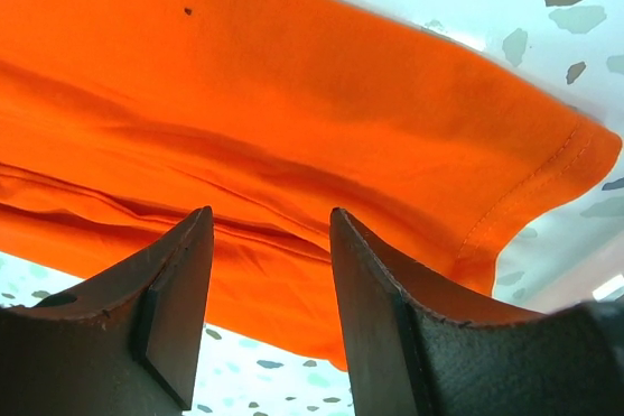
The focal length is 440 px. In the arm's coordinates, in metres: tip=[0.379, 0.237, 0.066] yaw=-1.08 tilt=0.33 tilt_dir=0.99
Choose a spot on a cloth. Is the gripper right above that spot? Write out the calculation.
Cloth: pixel (114, 77)
Where the gripper would land: (291, 141)
Offset right in the image ≈ -0.076 m
Offset up in the image ≈ 0.026 m
Image right, in the arm's axes = (cos(yaw), sin(yaw)) = (cos(-1.08), sin(-1.08)) = (0.471, -0.882)
Image up, in the arm's axes = (-sin(yaw), cos(yaw)) = (0.882, 0.471)
Move = offset right × image right + offset up × image up = -0.076 × (0.471, -0.882) + 0.026 × (0.882, 0.471) = (-0.013, 0.079) m
Target = tip + move = (0.379, 0.237) + (-0.013, 0.079) = (0.366, 0.316) m
Distance to move = √((-0.013)² + 0.079²) = 0.080 m
Lined up (within 0.02 m)? 0.080 ≥ 0.02, so no
